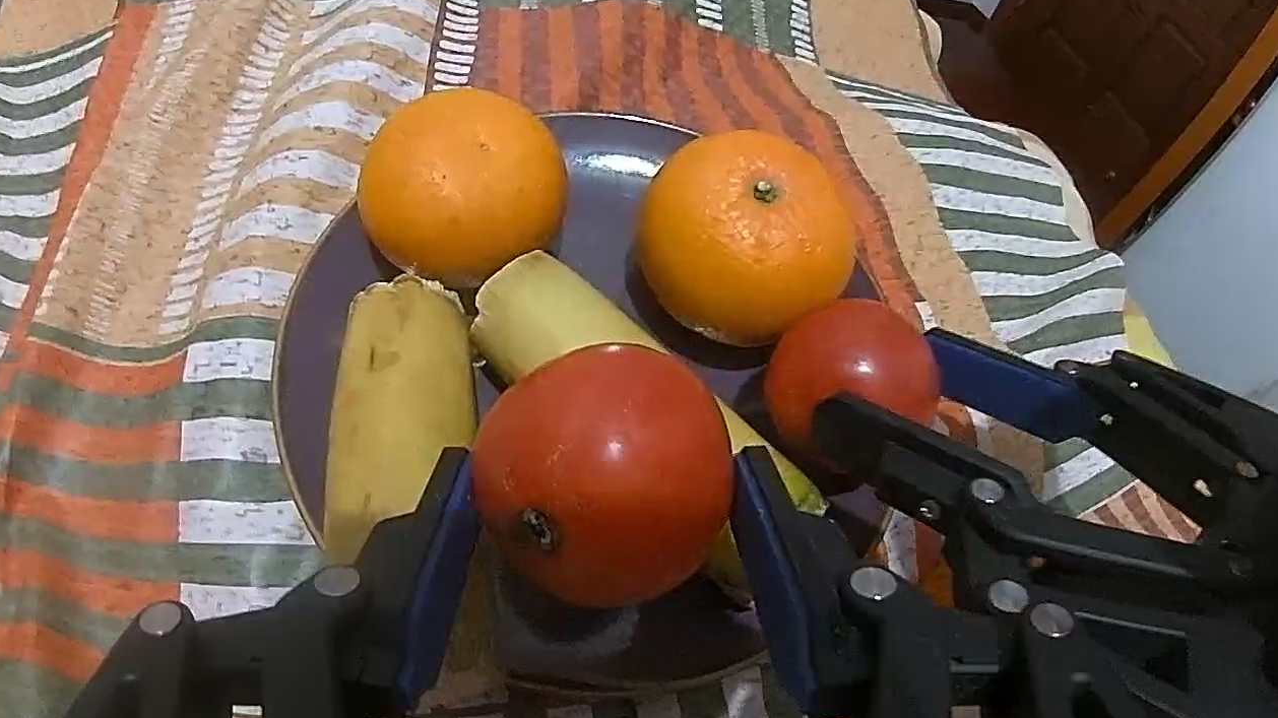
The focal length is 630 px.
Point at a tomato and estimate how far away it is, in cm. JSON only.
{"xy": [603, 475], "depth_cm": 9.6}
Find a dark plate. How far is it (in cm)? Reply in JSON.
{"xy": [608, 146], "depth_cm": 22.7}
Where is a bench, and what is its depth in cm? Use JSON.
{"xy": [101, 257], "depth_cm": 17.3}
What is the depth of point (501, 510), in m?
0.102
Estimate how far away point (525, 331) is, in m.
0.164
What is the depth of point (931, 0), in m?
1.709
